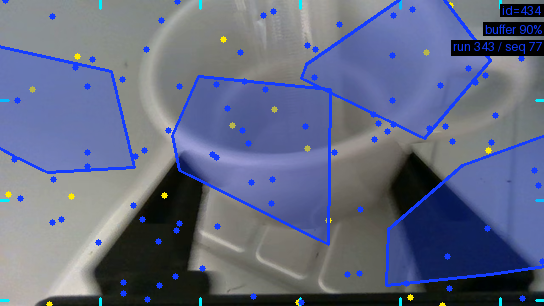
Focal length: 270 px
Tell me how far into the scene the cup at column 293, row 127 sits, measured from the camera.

140 millimetres.

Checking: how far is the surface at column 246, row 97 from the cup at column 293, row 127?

28 millimetres.

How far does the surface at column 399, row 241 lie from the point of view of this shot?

126 millimetres.

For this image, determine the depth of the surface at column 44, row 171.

161 millimetres.

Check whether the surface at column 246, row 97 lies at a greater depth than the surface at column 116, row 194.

No.

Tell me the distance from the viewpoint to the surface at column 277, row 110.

137 millimetres.

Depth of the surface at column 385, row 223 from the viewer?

131 millimetres.

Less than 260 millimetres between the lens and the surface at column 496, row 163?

Yes.

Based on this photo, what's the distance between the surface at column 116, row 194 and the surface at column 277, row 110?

102 millimetres.

